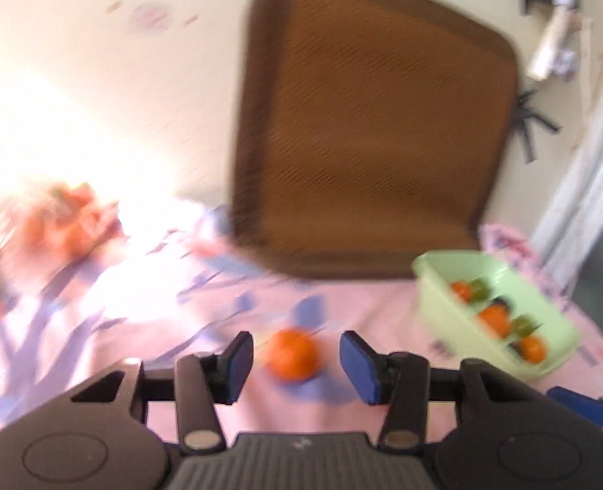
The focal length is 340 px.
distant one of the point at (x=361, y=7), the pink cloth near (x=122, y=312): The point at (x=361, y=7)
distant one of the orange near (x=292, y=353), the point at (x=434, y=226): The point at (x=434, y=226)
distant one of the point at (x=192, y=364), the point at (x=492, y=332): The point at (x=492, y=332)
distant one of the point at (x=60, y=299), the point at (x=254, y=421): The point at (x=60, y=299)
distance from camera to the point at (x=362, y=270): 356 millimeters
